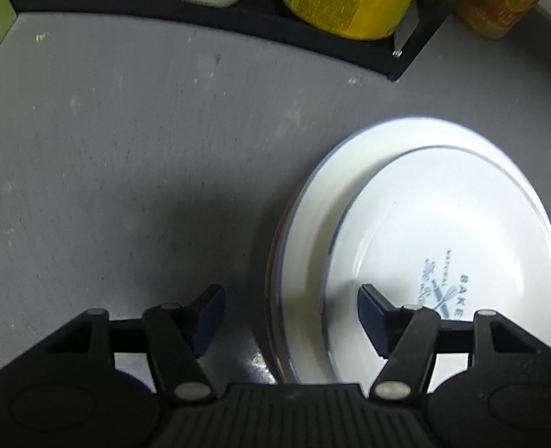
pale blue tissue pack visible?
nope

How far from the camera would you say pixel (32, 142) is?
183 millimeters

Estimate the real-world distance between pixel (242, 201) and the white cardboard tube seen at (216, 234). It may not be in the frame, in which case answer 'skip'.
skip

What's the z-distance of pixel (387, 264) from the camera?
179 millimeters

